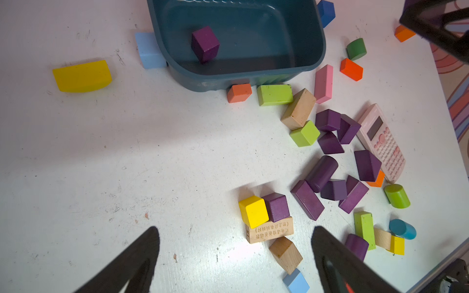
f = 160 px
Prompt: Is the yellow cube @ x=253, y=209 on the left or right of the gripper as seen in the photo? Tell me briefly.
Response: Right, that's it.

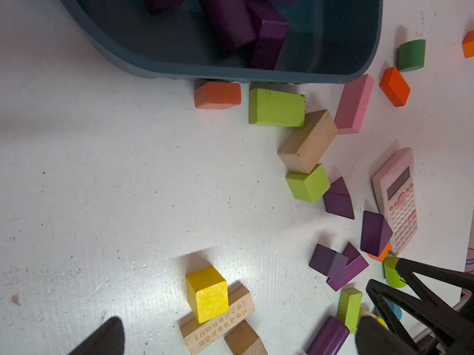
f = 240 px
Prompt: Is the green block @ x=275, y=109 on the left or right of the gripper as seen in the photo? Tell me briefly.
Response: Right, that's it.

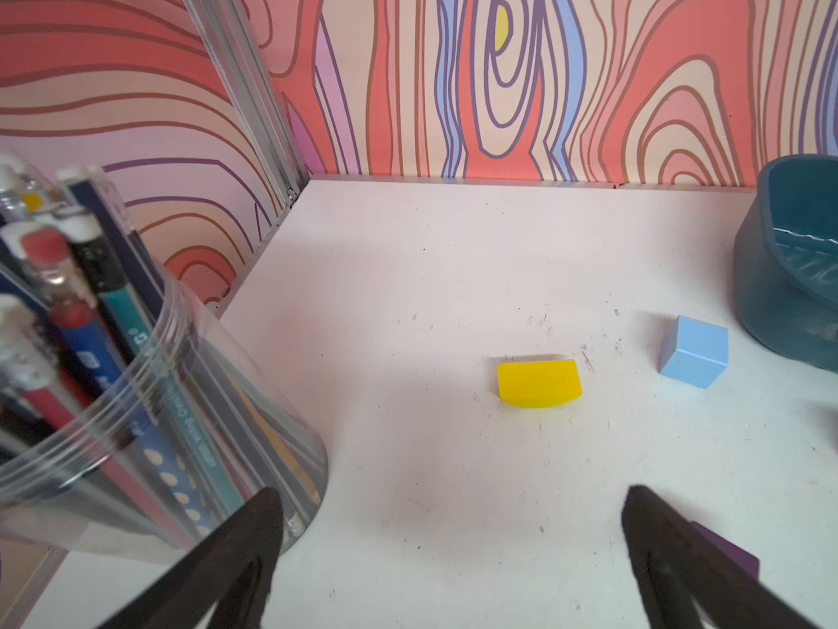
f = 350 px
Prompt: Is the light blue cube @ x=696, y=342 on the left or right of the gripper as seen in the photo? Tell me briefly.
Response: Right, that's it.

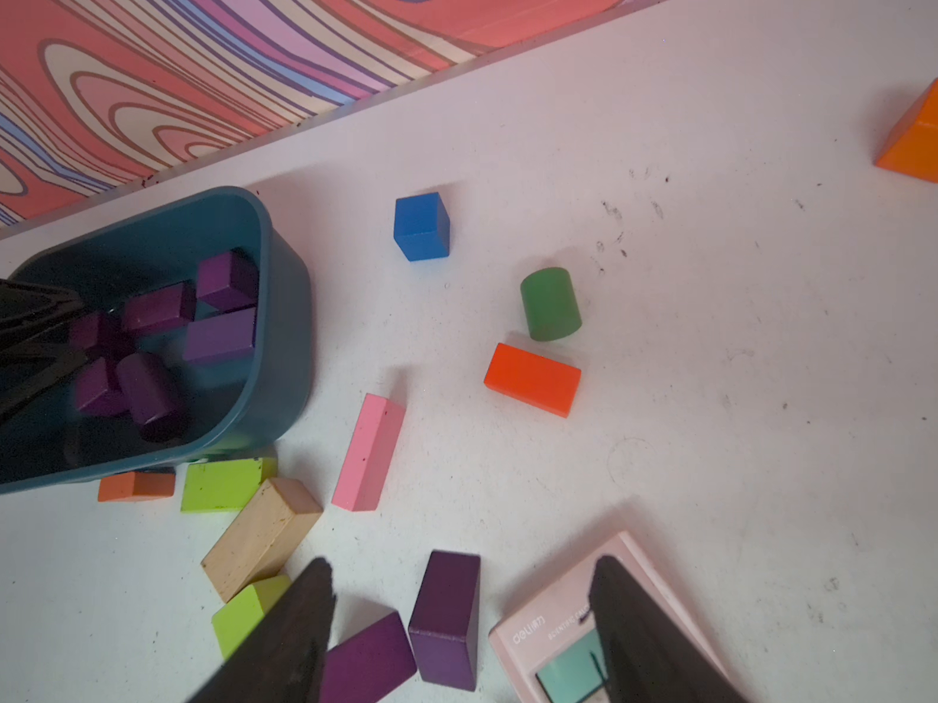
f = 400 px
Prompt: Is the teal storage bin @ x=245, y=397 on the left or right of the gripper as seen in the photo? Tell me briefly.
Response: Left, that's it.

